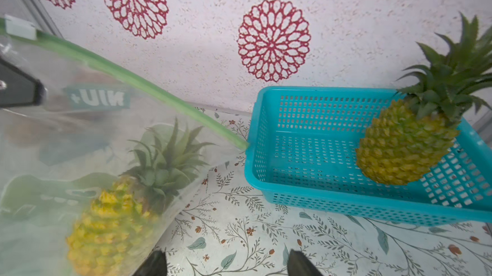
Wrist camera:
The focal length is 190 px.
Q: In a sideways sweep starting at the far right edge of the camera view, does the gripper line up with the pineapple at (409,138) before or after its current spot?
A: before
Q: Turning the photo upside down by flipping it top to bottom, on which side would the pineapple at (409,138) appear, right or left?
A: right
